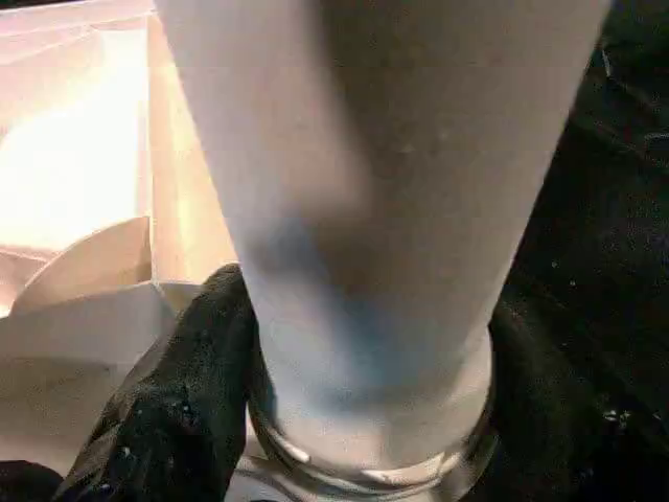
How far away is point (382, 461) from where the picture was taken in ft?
0.265

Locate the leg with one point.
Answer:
(366, 208)

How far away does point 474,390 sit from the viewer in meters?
0.080

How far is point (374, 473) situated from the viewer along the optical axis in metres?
0.081

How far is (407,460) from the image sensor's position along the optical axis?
8.1cm

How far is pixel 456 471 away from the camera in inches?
3.19

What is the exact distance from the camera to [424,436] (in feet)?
0.261

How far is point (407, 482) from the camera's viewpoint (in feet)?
0.266
